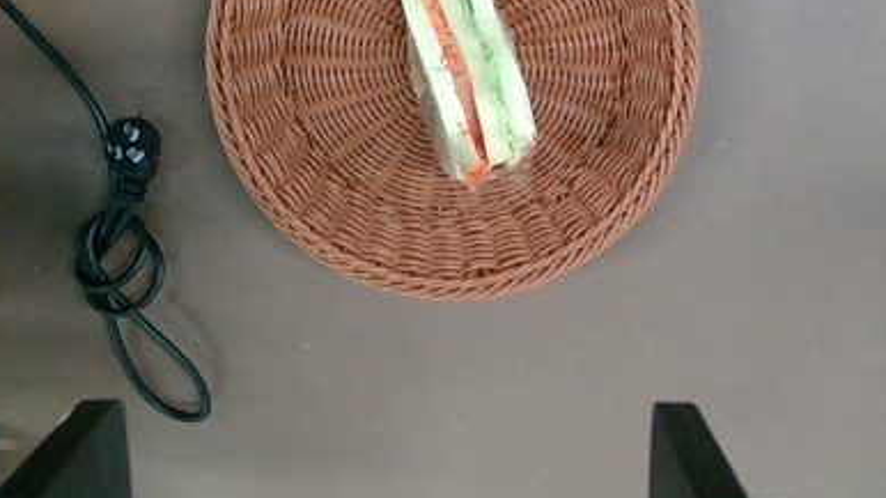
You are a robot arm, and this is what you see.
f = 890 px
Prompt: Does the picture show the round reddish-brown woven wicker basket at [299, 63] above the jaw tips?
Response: yes

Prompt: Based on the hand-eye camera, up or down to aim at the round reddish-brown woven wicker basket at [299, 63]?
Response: up

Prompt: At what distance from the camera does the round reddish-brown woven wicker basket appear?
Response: approx. 0.571 m

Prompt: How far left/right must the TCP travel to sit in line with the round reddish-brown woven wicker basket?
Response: left by 0.090 m

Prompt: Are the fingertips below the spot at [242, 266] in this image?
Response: yes

